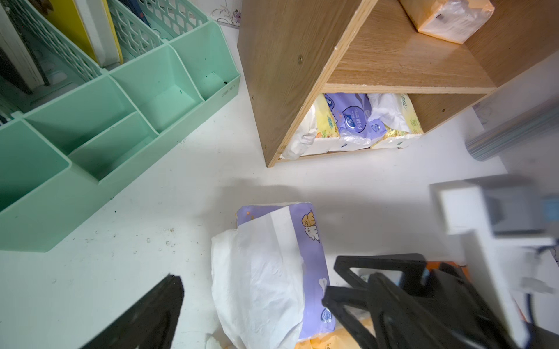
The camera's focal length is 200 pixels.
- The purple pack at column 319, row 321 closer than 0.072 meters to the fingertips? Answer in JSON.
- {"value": false}
